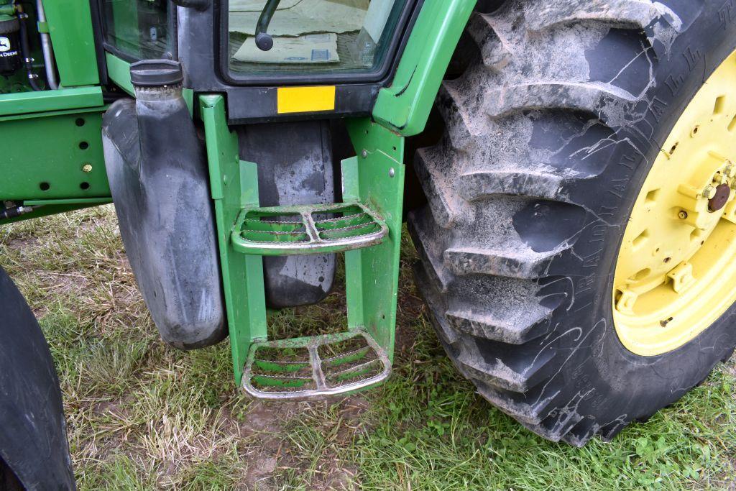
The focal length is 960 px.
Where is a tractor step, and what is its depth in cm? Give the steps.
Location: (306, 229)
Edge pixels: (233, 233), (386, 225)
Size in the image = √((386 − 233)² + (233 − 225)²) = 153 px
Real size ≈ 31.2 cm
Depth = focal length × real size / size in the image = 960 × 31.2 / 153 = 195.8 cm
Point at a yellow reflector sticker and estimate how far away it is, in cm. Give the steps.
Location: (305, 99)
Edge pixels: (278, 100), (334, 98)
Size in the image = √((334 − 278)² + (100 − 98)²) = 56 px
Real size ≈ 11.1 cm
Depth = focal length × real size / size in the image = 960 × 11.1 / 56 = 190.3 cm
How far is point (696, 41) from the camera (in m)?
1.801
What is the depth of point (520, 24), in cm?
180.8
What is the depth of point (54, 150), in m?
2.050
